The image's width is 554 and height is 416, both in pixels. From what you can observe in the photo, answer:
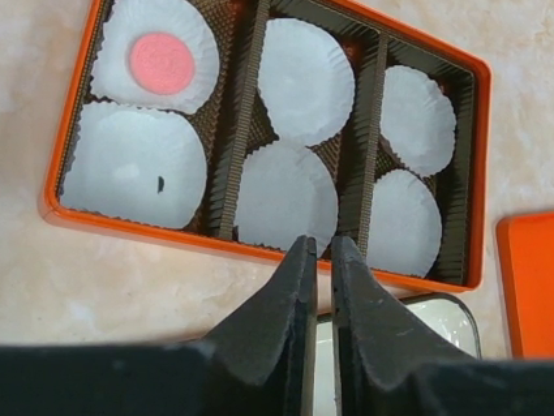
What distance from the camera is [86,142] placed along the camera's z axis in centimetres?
37.1

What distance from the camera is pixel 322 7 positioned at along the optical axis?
419 millimetres

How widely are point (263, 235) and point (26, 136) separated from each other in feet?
0.553

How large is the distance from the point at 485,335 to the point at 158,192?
1.062 feet

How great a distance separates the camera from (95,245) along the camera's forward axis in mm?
373

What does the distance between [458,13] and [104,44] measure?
13.83 inches

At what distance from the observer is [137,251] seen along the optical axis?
0.384 metres

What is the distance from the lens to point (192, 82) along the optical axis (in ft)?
1.317

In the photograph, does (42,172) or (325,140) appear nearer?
(42,172)

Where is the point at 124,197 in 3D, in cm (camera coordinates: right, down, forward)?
(-9.9, -0.7, 37.7)

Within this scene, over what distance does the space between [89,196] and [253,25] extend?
16.0 centimetres

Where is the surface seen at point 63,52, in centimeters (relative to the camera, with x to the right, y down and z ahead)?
(-14.0, -10.2, 37.6)

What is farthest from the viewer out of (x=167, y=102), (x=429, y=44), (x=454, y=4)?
(x=454, y=4)

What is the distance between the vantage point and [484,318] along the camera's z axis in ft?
1.675

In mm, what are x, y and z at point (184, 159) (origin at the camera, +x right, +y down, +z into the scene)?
(-63, -34, 393)

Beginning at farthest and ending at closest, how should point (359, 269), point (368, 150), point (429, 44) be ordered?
point (429, 44) > point (368, 150) > point (359, 269)

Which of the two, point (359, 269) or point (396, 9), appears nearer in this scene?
point (359, 269)

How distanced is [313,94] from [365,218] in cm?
10.8

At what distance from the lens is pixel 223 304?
0.098 meters

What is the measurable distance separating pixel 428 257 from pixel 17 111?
325mm

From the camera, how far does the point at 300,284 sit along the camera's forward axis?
10.6 cm

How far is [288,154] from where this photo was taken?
0.418 meters
